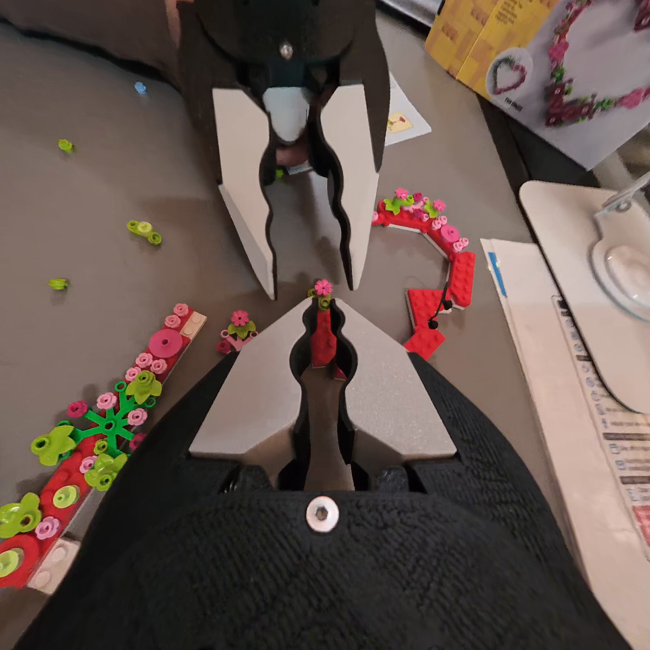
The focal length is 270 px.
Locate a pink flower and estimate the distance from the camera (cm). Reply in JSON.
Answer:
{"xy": [323, 287], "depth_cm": 15.3}

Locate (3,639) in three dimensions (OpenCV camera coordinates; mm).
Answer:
(-122, 119, 104)

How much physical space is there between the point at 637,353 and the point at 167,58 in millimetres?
431

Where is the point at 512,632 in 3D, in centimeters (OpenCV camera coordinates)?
(2.6, 4.3, 3.8)

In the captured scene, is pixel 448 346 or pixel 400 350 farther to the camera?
pixel 448 346

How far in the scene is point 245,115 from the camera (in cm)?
13.0

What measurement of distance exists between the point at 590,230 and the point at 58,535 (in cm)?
44.1

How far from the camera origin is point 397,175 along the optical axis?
9.69 inches

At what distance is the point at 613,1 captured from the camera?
23.2 centimetres

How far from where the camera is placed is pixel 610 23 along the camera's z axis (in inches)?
9.44

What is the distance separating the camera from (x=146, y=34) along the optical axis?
0.193 meters

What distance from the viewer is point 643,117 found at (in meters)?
0.264

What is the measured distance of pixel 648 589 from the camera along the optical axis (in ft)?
0.514

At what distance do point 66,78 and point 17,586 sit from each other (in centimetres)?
31.5

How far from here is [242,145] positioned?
13.3 centimetres

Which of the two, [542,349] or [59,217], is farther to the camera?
[542,349]

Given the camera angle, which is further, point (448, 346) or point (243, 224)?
point (448, 346)

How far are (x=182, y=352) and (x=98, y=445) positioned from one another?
5.3cm
